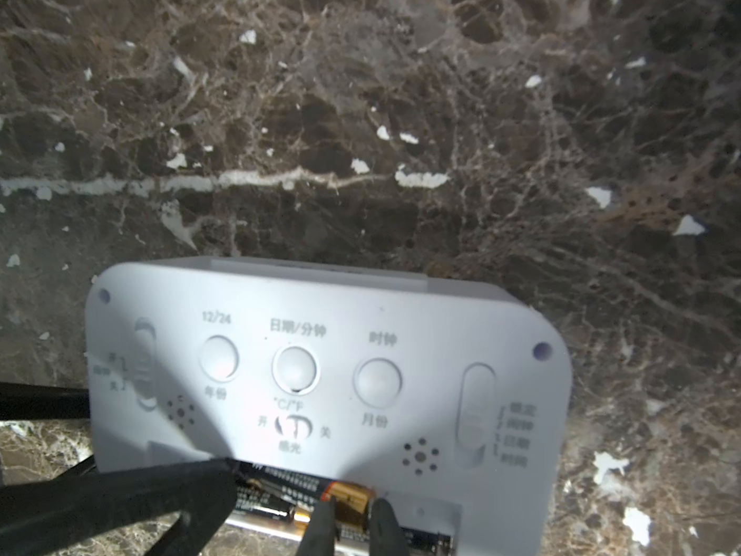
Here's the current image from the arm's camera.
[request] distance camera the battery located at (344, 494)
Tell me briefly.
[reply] Somewhere near 9.5 cm.
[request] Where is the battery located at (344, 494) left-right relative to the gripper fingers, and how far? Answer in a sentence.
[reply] My estimate is 0.2 cm to the left.
